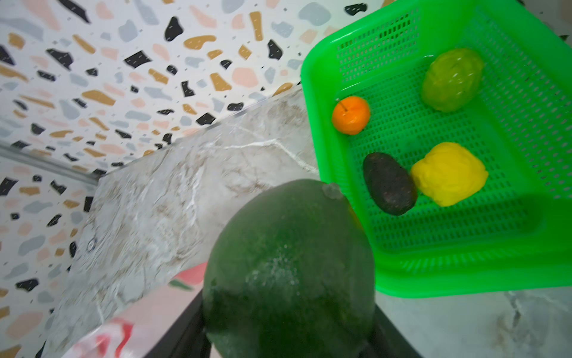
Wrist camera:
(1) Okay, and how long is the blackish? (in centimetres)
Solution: I'd say 8.7 cm.
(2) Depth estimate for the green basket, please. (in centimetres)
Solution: I'd say 17.0 cm.
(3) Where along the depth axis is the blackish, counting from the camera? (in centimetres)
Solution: I'd say 25.7 cm.
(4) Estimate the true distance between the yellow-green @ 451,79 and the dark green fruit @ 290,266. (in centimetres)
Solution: Estimated: 33.7 cm.
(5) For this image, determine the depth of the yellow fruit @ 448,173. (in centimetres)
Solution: Maybe 22.9 cm.
